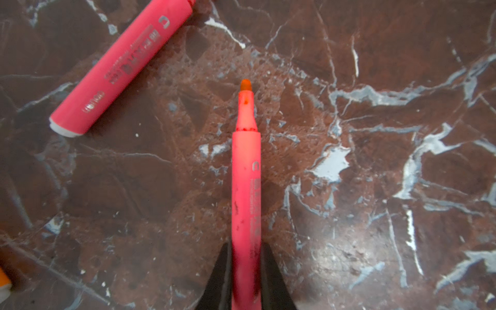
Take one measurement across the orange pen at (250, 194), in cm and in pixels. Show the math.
Actual span ≈ 1.4 cm
Edges: (232, 194), (260, 194)
Span in pixels = 260 − 232 = 28 px
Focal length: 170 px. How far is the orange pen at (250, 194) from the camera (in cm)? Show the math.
Distance = focal length × actual span / span in pixels = 170 × 1.4 / 28 = 8.5 cm
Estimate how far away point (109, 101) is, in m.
0.099
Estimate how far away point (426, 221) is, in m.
0.090
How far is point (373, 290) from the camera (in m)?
0.092
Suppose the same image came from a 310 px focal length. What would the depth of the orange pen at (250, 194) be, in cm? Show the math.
Distance = focal length × actual span / span in pixels = 310 × 1.4 / 28 = 15.5 cm
